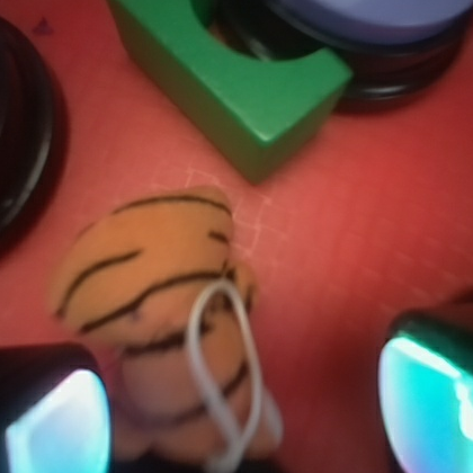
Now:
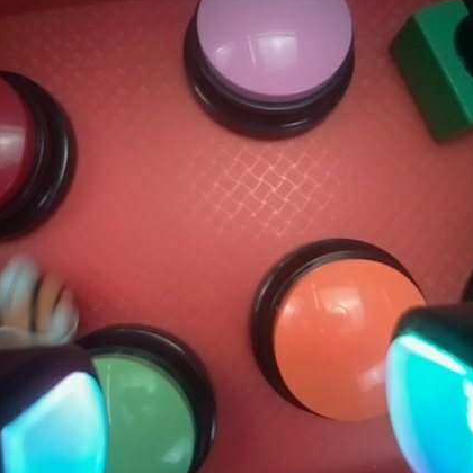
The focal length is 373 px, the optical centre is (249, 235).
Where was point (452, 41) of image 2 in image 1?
[190, 8]
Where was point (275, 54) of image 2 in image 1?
out of view
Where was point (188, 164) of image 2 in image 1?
out of view
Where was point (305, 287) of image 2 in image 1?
out of view
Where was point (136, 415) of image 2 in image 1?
out of view
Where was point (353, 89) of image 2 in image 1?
[85, 142]
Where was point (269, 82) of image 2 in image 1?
out of view
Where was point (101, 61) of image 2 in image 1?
out of view
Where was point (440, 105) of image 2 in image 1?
[219, 125]
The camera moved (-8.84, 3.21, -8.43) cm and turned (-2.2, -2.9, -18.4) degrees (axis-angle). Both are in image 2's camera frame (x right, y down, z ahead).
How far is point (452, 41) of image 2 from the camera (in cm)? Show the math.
Same point in image 1: (190, 8)
Lens distortion: too large to triangulate
Estimated depth ≈ 17.0 cm
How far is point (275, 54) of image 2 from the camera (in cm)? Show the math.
Same point in image 1: out of view, so can't triangulate
Estimated depth ≈ 16.3 cm
